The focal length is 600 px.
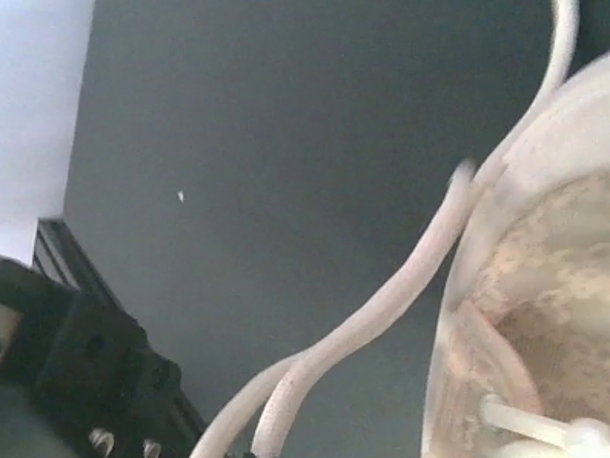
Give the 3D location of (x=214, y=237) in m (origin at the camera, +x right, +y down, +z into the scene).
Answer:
(-0.053, 0.005, 0.349)

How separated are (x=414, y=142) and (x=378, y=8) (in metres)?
0.061

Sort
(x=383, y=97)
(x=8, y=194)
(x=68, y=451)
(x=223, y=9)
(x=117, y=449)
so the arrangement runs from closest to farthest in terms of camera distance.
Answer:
(x=68, y=451) → (x=117, y=449) → (x=383, y=97) → (x=223, y=9) → (x=8, y=194)

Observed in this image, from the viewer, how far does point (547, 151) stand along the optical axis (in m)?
0.138

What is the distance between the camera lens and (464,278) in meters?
0.150

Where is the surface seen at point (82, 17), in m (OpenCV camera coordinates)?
(-0.228, -0.216, 0.614)

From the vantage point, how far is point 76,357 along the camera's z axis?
5.43 inches

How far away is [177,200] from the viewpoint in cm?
38.9

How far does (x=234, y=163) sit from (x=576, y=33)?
191 millimetres

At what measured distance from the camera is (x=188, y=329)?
0.368 m

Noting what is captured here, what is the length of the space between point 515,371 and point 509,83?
0.104 meters

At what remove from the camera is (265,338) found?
30.2cm

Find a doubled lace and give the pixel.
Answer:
(377,318)

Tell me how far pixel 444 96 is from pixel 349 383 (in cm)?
11.9

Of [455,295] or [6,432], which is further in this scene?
[455,295]

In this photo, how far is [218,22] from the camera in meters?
0.358

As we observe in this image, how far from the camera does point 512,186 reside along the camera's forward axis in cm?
14.4

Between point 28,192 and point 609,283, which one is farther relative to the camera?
point 28,192
